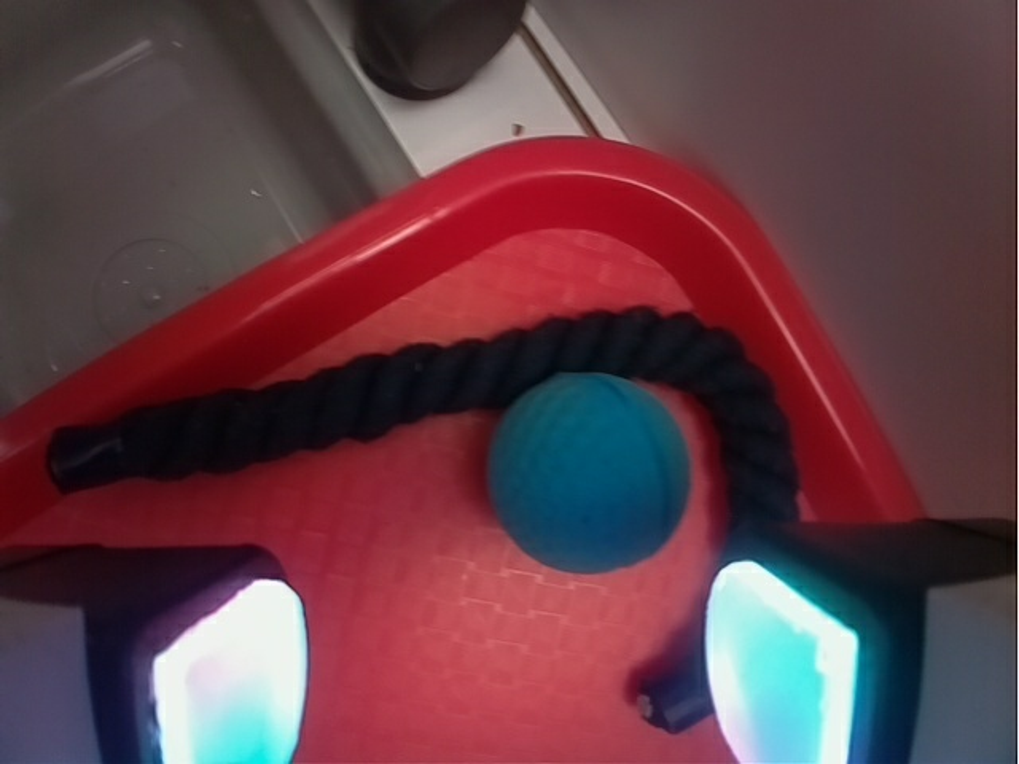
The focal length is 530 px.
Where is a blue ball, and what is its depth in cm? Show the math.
Position in the image: (588, 471)
Endpoints: (489, 474), (690, 474)
Apparent span = 690 - 489 = 201 px
Real span ≈ 4.0 cm
Depth = focal length × real span / apparent span = 530 × 4.0 / 201 = 10.5 cm
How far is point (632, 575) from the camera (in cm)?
13.1
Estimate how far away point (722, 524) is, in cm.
13.4
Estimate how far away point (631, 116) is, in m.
0.14
